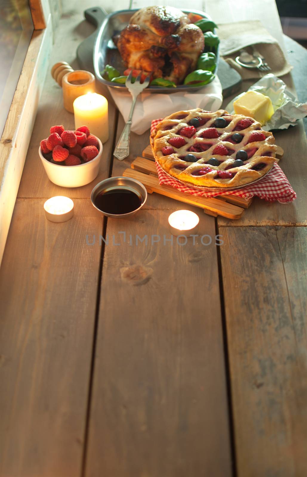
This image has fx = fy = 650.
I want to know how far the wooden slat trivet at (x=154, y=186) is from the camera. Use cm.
Close to 95.1 cm.
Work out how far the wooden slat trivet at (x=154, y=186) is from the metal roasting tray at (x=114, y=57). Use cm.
Around 32.0 cm, point to point.
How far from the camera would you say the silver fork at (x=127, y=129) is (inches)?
Depth: 40.4 in.
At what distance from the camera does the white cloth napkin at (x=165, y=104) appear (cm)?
106.2 cm, roughly.
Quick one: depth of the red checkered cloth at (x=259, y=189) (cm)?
Looks like 92.5 cm.
